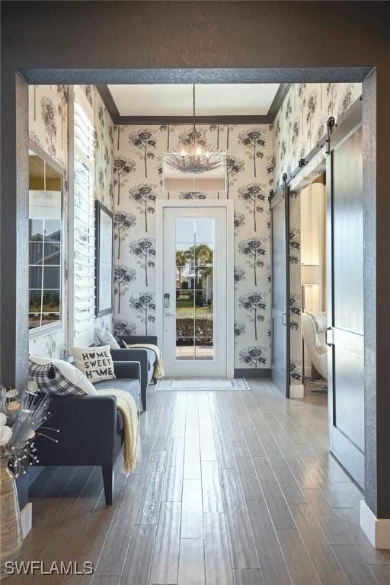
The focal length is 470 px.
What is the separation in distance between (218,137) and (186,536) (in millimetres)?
5469

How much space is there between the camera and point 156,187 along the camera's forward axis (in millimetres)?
6625

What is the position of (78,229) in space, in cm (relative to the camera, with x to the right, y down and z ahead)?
(-107, -58, 438)

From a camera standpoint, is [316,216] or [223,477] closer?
[223,477]

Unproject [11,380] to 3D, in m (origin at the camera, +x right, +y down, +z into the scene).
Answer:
(-0.91, 0.44, 2.35)

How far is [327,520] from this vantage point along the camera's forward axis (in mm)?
2562

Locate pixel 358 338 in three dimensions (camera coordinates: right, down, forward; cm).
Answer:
(103, 29, 299)

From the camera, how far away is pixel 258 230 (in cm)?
663

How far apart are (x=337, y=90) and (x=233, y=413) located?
3.07 metres

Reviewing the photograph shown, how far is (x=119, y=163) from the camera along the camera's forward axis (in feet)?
21.8

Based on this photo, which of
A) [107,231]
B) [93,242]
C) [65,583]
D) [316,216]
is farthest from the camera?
[316,216]

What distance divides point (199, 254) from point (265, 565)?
4.87 m

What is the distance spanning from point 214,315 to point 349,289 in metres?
3.55

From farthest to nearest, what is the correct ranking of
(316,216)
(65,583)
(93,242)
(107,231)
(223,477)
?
(316,216), (107,231), (93,242), (223,477), (65,583)

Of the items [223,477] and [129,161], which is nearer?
[223,477]

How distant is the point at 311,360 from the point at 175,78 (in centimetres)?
474

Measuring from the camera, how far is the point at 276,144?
21.2 ft

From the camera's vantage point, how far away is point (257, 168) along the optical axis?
6641 millimetres

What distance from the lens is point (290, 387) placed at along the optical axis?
215 inches

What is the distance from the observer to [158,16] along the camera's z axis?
2.31 meters

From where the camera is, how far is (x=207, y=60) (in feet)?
7.55

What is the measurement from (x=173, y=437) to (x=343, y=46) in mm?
3076

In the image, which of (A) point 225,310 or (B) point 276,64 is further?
(A) point 225,310
